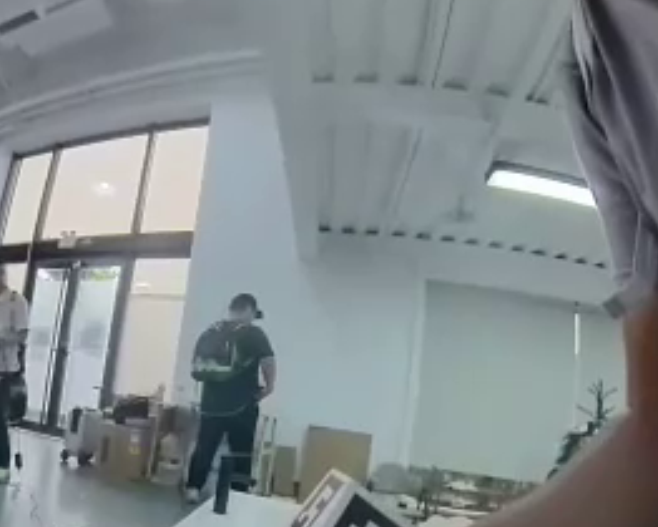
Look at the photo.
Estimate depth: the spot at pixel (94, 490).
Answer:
I'd estimate 1.94 metres.
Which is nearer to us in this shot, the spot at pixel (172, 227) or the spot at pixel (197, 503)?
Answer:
That would be the spot at pixel (197, 503).
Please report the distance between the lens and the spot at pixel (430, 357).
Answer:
Around 3.75 metres.
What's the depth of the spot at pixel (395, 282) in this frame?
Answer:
About 3.95 metres from the camera.
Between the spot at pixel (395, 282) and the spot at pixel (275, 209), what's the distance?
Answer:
Somewhere around 1.41 metres.
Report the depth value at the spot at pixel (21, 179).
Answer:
Estimated at 4.76 metres.
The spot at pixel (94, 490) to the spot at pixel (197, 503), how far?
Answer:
~0.79 metres
